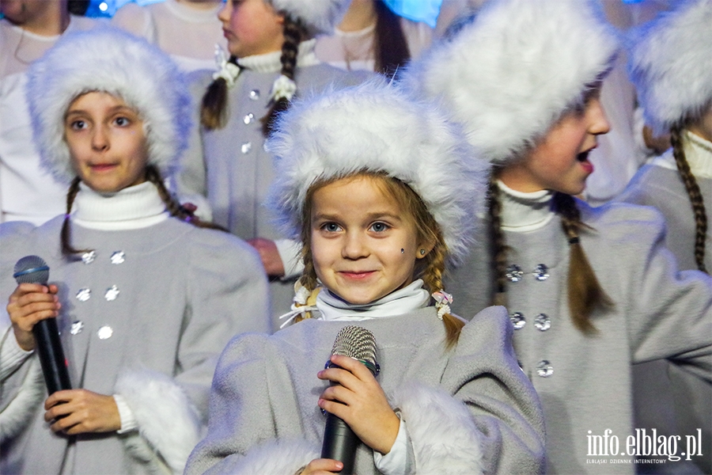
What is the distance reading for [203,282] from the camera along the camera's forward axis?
543 cm

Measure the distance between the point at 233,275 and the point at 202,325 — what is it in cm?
20

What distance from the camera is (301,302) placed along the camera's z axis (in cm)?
446

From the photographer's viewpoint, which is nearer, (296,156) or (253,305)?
(296,156)

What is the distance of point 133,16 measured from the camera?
786cm

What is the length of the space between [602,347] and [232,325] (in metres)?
1.12

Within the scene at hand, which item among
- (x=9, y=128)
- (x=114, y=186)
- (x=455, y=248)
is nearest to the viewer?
(x=455, y=248)

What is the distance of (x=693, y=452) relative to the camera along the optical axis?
18.6 feet

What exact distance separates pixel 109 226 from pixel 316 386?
1.74 m

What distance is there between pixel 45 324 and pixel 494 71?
1.35 meters

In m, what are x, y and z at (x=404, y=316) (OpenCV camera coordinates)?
(0.11, 0.17, 4.16)

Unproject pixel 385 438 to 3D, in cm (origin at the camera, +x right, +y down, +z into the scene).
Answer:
(6, 38, 359)

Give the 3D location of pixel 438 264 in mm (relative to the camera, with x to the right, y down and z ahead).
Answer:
(192, 64, 4367)

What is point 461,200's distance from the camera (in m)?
4.29

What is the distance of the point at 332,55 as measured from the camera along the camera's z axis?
8.08 meters

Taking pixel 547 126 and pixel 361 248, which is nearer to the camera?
pixel 361 248

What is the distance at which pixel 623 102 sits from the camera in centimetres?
791

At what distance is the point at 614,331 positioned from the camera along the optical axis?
16.1ft

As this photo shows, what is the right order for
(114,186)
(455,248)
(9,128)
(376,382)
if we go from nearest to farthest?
(376,382) < (455,248) < (114,186) < (9,128)

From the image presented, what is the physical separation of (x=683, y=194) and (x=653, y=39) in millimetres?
501

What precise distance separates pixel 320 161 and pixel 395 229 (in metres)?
0.22

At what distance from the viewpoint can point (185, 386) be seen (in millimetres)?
5168
